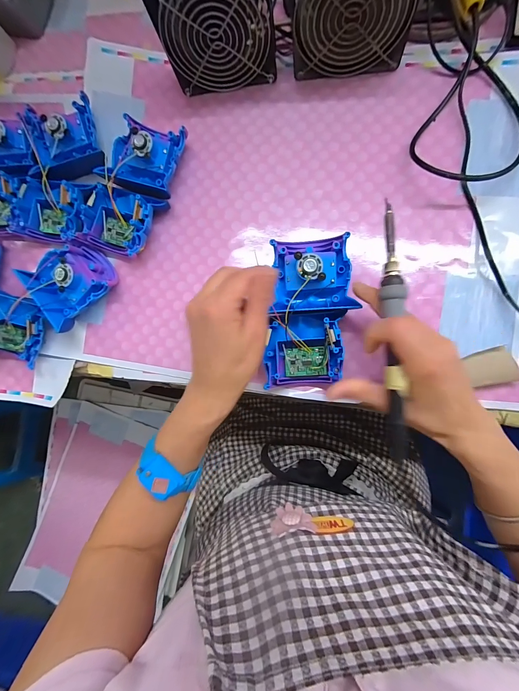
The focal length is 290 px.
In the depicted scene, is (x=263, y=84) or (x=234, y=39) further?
(x=263, y=84)

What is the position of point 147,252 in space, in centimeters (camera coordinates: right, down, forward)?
(-14.0, -11.7, 36.7)

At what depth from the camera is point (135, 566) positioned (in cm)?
25.2

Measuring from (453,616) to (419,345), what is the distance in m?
0.171

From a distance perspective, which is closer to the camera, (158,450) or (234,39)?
(158,450)

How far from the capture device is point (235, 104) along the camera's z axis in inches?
14.44

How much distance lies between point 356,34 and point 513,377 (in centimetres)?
38.3

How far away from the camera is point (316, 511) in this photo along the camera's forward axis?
25.0 cm

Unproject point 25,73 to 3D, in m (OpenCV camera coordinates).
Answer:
(-0.335, -0.390, 0.419)

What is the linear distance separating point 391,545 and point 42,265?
0.458 metres

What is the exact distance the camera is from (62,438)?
865mm

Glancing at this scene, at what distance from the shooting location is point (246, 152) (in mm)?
359

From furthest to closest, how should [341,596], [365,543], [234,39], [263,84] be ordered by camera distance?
[263,84] → [234,39] → [365,543] → [341,596]

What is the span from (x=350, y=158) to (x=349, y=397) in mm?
278

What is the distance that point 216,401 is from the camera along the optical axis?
0.245m

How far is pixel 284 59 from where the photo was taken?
360 mm

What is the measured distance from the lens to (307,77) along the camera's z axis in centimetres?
35.3

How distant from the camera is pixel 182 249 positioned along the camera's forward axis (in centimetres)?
36.1

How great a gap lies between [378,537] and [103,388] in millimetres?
843

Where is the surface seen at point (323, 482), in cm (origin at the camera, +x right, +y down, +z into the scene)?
(8.2, 17.7, 37.9)

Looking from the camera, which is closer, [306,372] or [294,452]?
[306,372]

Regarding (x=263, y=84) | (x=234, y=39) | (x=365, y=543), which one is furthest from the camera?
(x=263, y=84)

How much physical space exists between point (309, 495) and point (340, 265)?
267 mm
